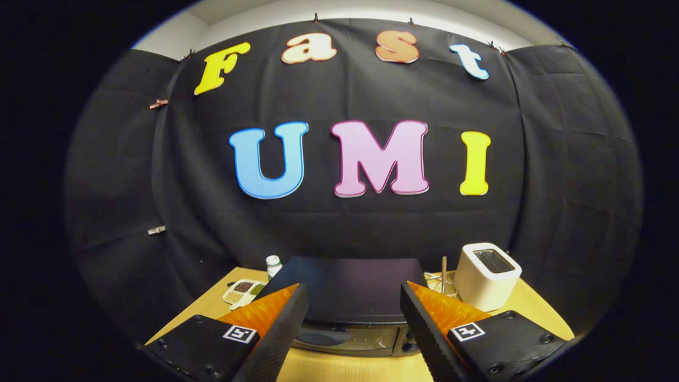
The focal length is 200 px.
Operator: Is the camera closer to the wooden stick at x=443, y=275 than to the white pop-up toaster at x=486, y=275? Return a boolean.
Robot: false
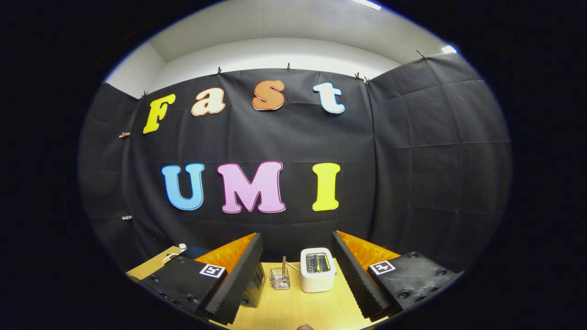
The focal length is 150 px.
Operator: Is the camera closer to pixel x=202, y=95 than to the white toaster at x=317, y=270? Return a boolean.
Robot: false
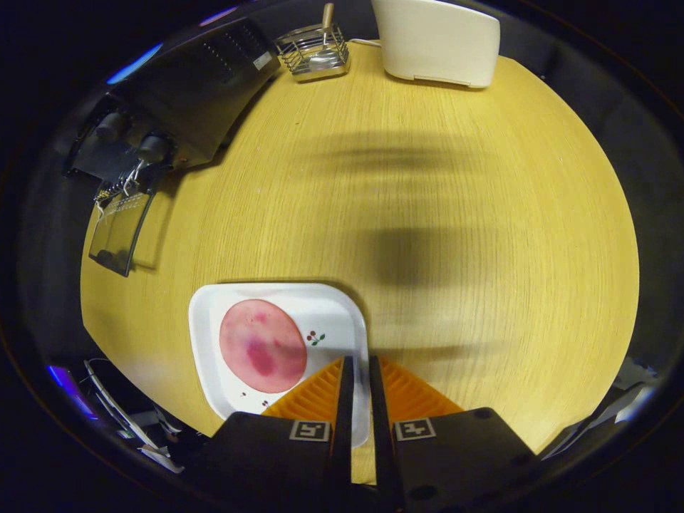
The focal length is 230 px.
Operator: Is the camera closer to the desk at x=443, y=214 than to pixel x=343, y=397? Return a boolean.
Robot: false
